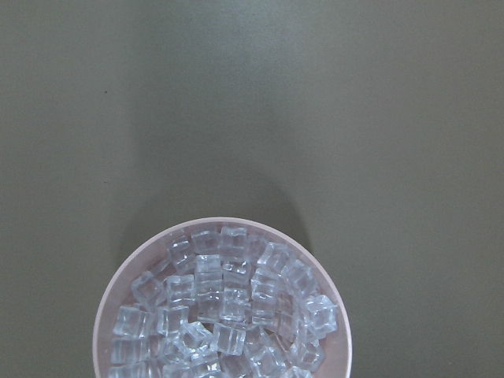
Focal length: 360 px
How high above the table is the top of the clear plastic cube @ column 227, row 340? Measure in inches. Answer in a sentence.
It reaches 2.0 inches.
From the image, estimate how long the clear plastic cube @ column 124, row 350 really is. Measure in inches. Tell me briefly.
around 1.2 inches
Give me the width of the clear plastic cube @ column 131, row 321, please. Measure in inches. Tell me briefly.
Looks like 1.2 inches.
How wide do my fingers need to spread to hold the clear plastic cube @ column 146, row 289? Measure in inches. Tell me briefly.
Looks like 1.2 inches.
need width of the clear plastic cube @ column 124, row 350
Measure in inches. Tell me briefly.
Around 0.8 inches across.
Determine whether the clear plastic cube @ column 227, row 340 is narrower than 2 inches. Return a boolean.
True
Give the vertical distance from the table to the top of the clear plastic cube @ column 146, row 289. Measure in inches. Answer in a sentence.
Its top is 2.5 inches up.
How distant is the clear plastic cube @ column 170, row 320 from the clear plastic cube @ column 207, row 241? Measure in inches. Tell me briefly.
Just about 3.2 inches.
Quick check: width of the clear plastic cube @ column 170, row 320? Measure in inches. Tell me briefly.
About 1.0 inches.
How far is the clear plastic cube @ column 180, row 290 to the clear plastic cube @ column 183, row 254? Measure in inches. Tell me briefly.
approx 1.4 inches
